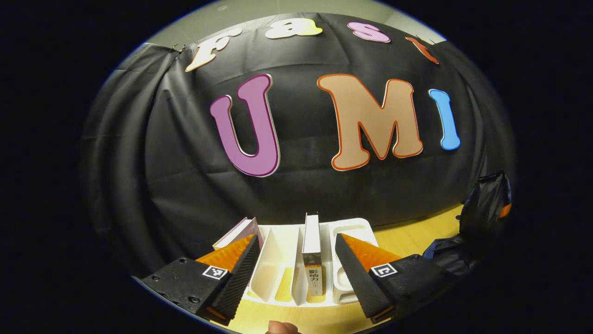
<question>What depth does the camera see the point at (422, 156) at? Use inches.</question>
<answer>Looks like 15.4 inches.</answer>
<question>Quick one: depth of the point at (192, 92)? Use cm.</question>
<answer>50.4 centimeters, roughly.</answer>
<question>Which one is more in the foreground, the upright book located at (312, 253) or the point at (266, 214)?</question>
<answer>Pretty sure it's the upright book located at (312, 253).</answer>
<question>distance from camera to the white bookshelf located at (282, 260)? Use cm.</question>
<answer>I'd say 39.0 centimeters.</answer>
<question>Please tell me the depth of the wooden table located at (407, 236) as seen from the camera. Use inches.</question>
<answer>Maybe 15.2 inches.</answer>
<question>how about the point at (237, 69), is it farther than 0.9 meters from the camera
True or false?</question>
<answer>false</answer>
